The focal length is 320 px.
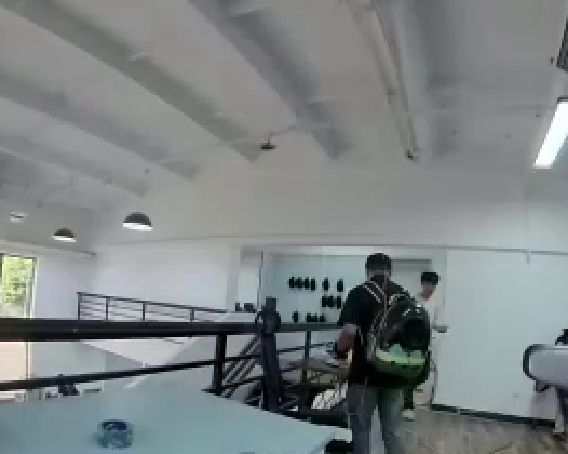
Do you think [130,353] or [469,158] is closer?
[469,158]

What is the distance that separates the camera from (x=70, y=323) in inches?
40.43

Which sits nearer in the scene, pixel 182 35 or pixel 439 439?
pixel 439 439

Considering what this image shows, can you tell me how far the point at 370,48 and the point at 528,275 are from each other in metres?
3.273

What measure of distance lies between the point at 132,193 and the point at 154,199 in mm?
460

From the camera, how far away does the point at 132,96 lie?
13.512 ft

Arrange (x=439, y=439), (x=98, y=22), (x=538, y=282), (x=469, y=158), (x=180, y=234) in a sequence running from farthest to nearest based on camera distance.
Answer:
(x=180, y=234)
(x=469, y=158)
(x=538, y=282)
(x=98, y=22)
(x=439, y=439)

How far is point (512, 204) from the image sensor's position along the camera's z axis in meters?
4.013

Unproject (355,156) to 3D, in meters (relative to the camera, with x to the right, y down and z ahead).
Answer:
(1.101, -1.104, 5.140)

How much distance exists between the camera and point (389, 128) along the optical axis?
443.1 centimetres

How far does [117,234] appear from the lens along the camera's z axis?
655.0 cm

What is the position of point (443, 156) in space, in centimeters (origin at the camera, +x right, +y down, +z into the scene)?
(226.3, -105.6, 455.0)

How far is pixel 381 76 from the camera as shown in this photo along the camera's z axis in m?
3.120

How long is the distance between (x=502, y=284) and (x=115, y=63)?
5.320 metres

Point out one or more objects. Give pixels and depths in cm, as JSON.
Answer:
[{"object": "backpack", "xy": [383, 357], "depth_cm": 176.1}]

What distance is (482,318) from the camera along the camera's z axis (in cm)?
379.9

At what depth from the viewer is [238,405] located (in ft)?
3.609

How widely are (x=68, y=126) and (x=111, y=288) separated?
3.508m
